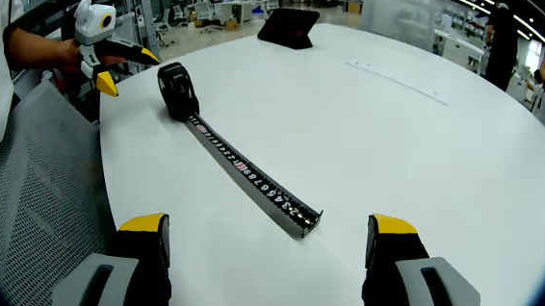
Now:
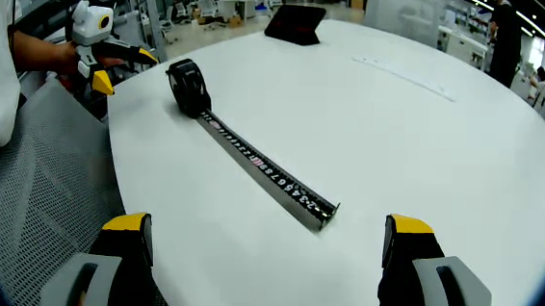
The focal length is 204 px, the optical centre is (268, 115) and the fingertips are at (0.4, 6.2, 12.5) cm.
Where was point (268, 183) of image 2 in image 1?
[251, 188]
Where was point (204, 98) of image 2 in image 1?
[193, 102]
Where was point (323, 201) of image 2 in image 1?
[306, 207]
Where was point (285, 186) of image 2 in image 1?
[268, 191]
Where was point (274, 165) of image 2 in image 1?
[258, 170]
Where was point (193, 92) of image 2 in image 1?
[180, 96]
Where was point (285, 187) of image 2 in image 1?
[268, 192]
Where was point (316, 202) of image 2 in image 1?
[299, 209]
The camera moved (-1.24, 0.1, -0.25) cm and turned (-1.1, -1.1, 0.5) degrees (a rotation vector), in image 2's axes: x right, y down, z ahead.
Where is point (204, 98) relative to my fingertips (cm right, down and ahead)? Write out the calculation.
Match in image 1: (193, 102)
Lens distortion: small
With the camera's turn undone = (193, 102) rotated by (1.1, 1.1, -0.5) degrees = (197, 99)
Parallax in x = 197 - 204 = -7 px, too small to triangulate
Estimated depth ≈ 30.7 cm
Right of the camera ≈ -10.0 cm
Down from the camera ≈ -2.7 cm
From the fingertips = (right, down, depth) - fingertips = (-10.0, -2.7, 30.7) - (0.4, 6.2, 12.5) = (-10.4, -8.9, 18.2) cm
Between the fingers? no
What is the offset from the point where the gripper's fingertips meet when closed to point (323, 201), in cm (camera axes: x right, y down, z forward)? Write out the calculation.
Match in image 1: (306, 207)
Lens distortion: too large to triangulate
Estimated depth ≈ 17.2 cm
Right of the camera ≈ 5.0 cm
Down from the camera ≈ 7.9 cm
From the fingertips = (right, down, depth) - fingertips = (5.0, 7.9, 17.2) - (0.4, 6.2, 12.5) = (4.6, 1.7, 4.7) cm
Between the fingers? no
